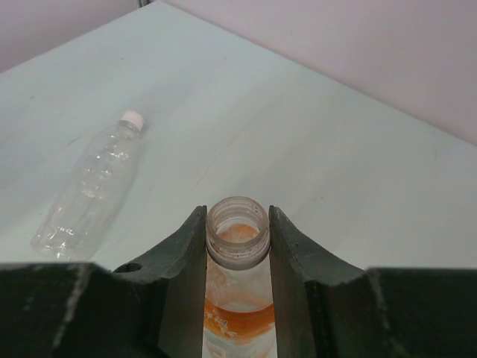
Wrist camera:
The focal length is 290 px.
- Along the direction of approach, how far does the white cap near (131, 115) lie ahead of the tips? Answer in centimeters.
- about 24.4cm
- Relative to where the hand is now, is the white cap near (131, 115) left or right?
- left
- I want to know how far the orange-tinted bottle near (239, 317) is from the camera. Answer in centimeters.
- about 14.9cm
